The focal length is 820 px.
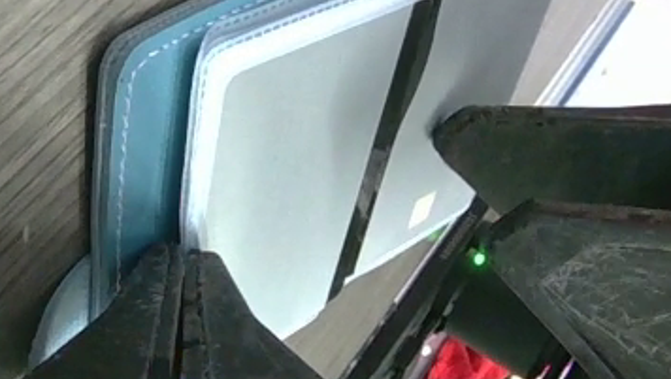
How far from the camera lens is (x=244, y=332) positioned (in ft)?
0.316

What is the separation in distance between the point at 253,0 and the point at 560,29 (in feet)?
1.103

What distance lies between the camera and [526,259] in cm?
15.6

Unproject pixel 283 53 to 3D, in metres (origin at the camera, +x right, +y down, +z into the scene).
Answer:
(-0.009, -0.023, 0.135)

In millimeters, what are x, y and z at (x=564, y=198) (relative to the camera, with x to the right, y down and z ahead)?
(54, 2, 209)

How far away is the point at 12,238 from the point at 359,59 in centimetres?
7.4

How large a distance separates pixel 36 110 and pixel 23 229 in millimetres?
20

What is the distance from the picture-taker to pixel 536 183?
0.207m

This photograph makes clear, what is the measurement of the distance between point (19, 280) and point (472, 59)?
119mm

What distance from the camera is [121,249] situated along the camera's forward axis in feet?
0.431

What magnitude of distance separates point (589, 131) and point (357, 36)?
76 mm

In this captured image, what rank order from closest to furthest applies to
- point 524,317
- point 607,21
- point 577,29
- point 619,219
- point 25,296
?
1. point 25,296
2. point 619,219
3. point 524,317
4. point 577,29
5. point 607,21

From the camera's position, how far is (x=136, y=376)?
81 mm

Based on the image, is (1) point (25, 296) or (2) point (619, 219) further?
(2) point (619, 219)

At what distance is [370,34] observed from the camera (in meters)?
0.153

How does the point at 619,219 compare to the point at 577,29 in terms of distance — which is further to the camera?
the point at 577,29

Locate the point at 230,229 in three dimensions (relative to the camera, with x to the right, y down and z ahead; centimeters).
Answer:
(-2.0, 0.7, 15.4)

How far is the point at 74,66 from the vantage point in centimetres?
10.7

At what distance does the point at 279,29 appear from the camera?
13.1 cm

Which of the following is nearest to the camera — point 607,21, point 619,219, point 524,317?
point 619,219

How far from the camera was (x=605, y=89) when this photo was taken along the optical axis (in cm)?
73.5

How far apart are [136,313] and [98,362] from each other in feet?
0.055

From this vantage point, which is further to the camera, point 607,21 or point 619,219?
point 607,21
